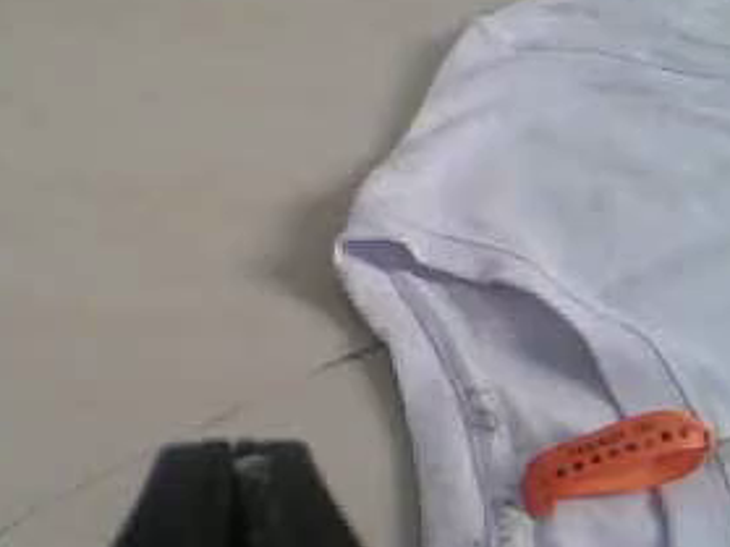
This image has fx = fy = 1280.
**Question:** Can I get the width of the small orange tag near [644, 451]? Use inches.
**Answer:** Best guess: 0.6 in.

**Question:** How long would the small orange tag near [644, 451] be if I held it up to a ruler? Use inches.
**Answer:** Maybe 1.9 in.

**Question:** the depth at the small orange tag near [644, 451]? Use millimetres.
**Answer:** 331 mm or so.

